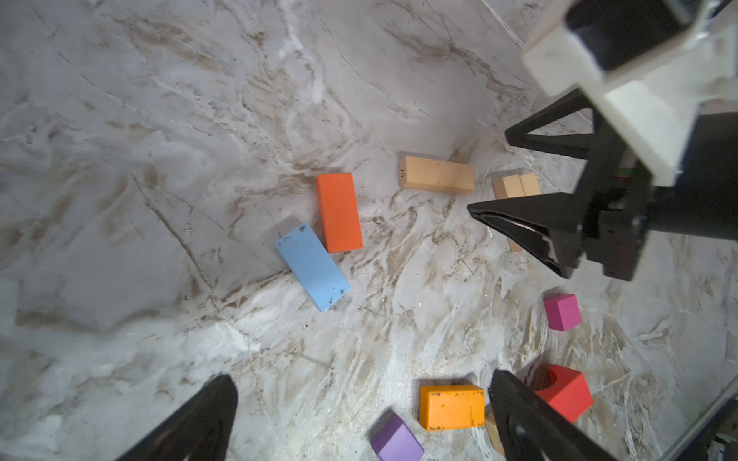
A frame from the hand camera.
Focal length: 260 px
Relative to the end effector, the blue block seen at (301, 248) falls on the left.
For a straight-on approach to the dark orange block seen at (567, 396), shift the end effector 8 inches to the right and 6 inches down.
For the fingers to line up with the purple cube seen at (562, 306), the hand should shift 8 inches to the right.
Only counting the approach direction, the dark orange block seen at (567, 396) is forward of the fingertip plane by 4 inches.
